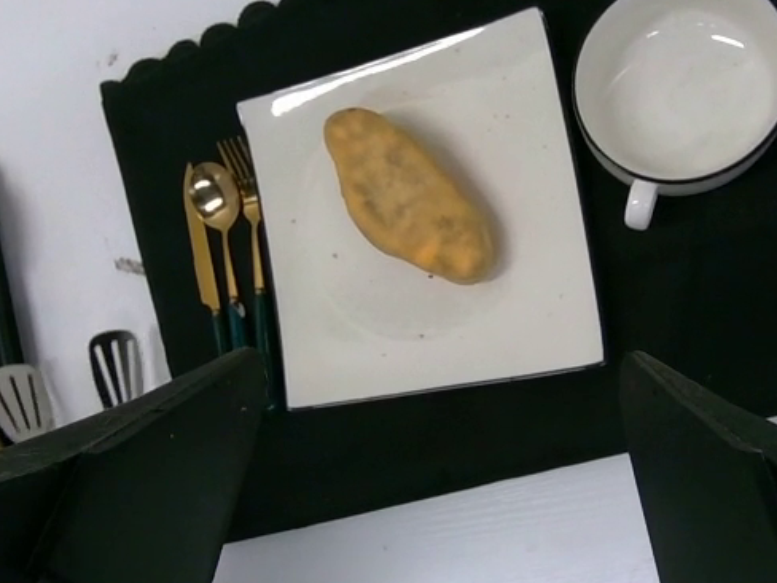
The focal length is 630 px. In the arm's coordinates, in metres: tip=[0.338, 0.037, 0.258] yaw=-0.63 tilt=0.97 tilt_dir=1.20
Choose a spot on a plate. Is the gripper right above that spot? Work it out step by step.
Plate: at (465, 338)
Where the gripper would land: (587, 336)
Error right in the image ≈ -0.075 m
Error up in the image ≈ -0.002 m
Image right, in the arm's axes = (cos(yaw), sin(yaw)) = (cos(-0.63), sin(-0.63)) = (0.808, -0.589)
Image up, in the arm's axes = (-sin(yaw), cos(yaw)) = (0.589, 0.808)
Move = error right × image right + error up × image up = -0.075 × (0.808, -0.589) + (-0.002) × (0.589, 0.808) = (-0.062, 0.043) m
Goal = tip + move = (0.338, 0.037) + (-0.062, 0.043) = (0.276, 0.080) m
Distance to move = √((-0.062)² + 0.043²) = 0.075 m
Lined up (within 0.02 m)? 0.075 ≥ 0.02, so no
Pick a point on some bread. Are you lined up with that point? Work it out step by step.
Bread: at (408, 196)
Where the gripper would land: (587, 336)
Error right in the image ≈ -0.096 m
Error up in the image ≈ 0.080 m
Image right, in the arm's axes = (cos(yaw), sin(yaw)) = (cos(-0.63), sin(-0.63)) = (0.808, -0.589)
Image up, in the arm's axes = (-sin(yaw), cos(yaw)) = (0.589, 0.808)
Move = error right × image right + error up × image up = -0.096 × (0.808, -0.589) + 0.080 × (0.589, 0.808) = (-0.030, 0.121) m
Goal = tip + move = (0.338, 0.037) + (-0.030, 0.121) = (0.308, 0.158) m
Distance to move = √((-0.030)² + 0.121²) = 0.125 m
Lined up (within 0.02 m)? 0.125 ≥ 0.02, so no
